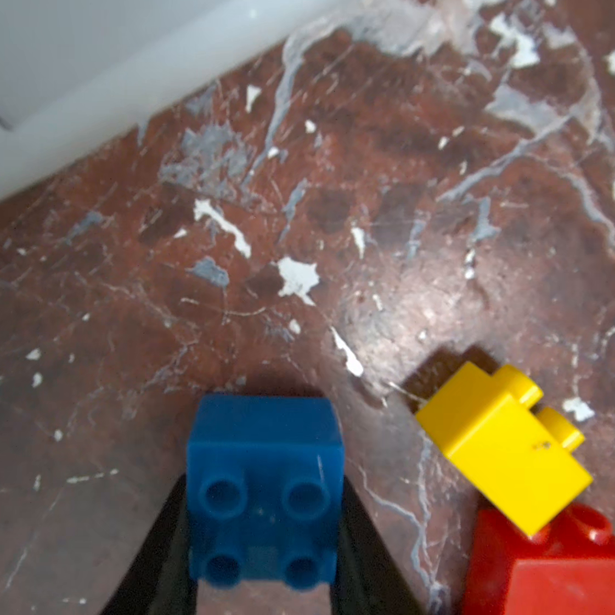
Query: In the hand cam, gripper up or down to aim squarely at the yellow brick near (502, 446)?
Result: Direction: up.
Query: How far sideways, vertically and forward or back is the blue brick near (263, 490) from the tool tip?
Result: Shift 0 millimetres to the left, 20 millimetres up and 14 millimetres back.
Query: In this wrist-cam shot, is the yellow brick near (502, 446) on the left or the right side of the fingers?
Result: Confirmed: right.
